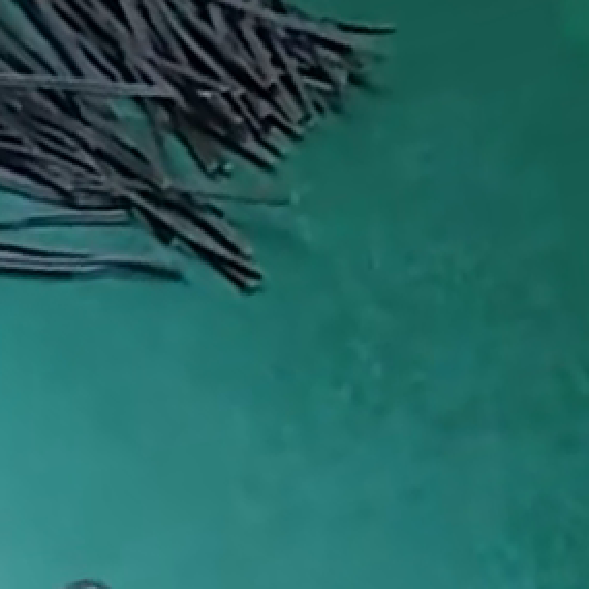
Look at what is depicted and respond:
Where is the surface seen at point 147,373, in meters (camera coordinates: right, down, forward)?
(-0.029, 0.015, 0.271)

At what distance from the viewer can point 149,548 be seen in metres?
0.25

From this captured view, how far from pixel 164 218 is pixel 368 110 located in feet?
0.21

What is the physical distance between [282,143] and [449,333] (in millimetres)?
58

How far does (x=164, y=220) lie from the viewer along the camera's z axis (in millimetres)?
292

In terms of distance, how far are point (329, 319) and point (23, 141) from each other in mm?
77

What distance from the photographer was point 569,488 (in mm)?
272

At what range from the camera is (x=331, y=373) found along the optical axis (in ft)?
0.92

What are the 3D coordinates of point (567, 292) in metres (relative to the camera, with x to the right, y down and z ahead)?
(0.057, -0.001, 0.301)

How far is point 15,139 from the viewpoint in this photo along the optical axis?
0.30m

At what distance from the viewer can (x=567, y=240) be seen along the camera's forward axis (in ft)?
1.01

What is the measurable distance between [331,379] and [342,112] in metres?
0.07

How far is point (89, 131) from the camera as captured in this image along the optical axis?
0.30 meters

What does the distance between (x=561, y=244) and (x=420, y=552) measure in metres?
0.08

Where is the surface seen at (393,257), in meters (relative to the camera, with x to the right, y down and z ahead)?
(0.021, -0.008, 0.301)

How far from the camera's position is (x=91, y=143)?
0.996ft

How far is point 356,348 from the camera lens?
11.19 inches
